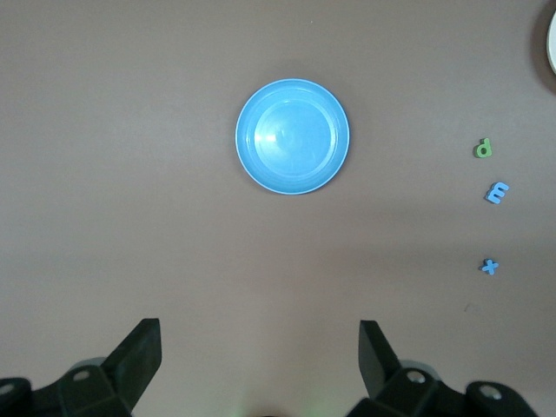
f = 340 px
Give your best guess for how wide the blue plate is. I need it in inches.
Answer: approx. 7.8 inches
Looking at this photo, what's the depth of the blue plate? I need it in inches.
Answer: approx. 23.6 inches
